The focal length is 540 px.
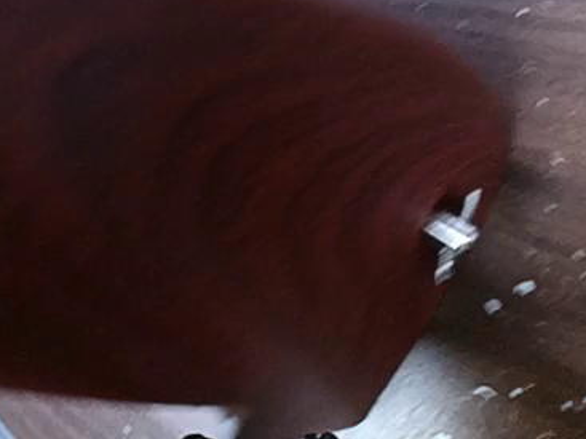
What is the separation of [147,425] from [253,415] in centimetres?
10.8

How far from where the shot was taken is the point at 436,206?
0.379 feet

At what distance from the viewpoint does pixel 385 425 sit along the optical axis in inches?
5.94

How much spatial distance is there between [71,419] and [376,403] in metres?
0.140

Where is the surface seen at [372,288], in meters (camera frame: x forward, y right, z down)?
(0.113, 0.017, 0.014)

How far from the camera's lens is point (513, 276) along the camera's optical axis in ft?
0.455

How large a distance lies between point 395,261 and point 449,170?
2.3cm

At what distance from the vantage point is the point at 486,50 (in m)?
0.146

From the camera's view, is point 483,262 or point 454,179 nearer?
point 454,179

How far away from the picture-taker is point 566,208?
0.133 meters

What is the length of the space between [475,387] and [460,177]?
0.061m

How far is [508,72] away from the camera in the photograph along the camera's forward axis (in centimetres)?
14.3

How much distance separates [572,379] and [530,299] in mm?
25

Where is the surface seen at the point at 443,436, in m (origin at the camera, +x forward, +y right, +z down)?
(0.143, 0.043, 0.062)

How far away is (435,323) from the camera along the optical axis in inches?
5.82

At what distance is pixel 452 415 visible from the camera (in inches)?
5.60

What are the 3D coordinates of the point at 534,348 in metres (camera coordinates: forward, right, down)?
(0.134, 0.065, 0.035)

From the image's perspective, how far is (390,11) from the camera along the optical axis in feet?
0.530

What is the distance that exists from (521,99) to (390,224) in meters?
0.067
